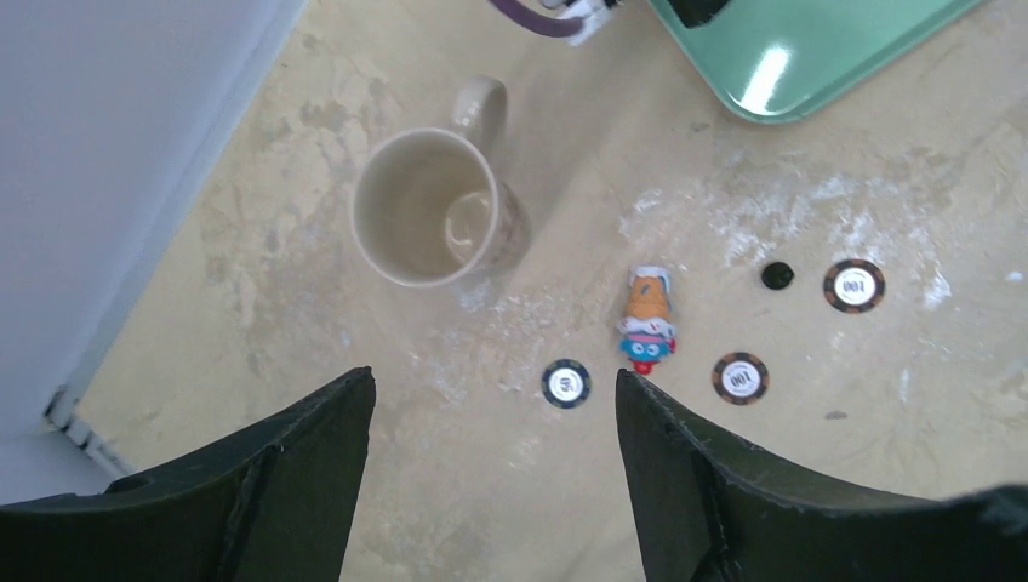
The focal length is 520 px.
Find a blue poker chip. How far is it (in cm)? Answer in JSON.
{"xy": [565, 375], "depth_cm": 42.0}
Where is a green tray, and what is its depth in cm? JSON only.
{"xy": [780, 53], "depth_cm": 38.1}
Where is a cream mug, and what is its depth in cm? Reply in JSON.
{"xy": [437, 217], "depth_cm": 41.0}
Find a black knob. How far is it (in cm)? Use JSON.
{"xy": [776, 275], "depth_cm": 38.1}
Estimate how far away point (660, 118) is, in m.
0.404
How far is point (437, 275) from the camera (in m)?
0.324
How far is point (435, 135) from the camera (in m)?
0.298
